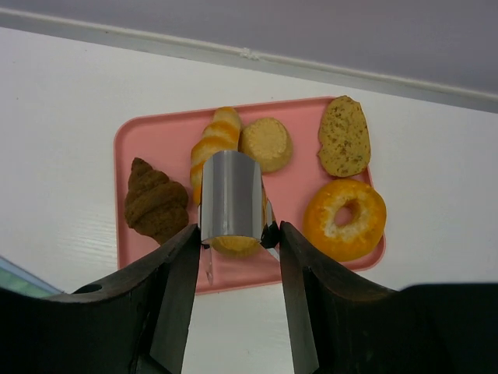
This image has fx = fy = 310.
my fingertips and the orange donut: how far apart?
around 210 mm
How far does the arm still need to advance before the fingertips are even with the pink tray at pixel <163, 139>?
around 213 mm
I need to know whether the bread at pixel <343, 132> is less than 100 mm from the hand's fingertips. Write 1 for yes and 0 for no.
0
What is the lateral distance, with direction, from the gripper tips to the pink tray?
left: 102 mm
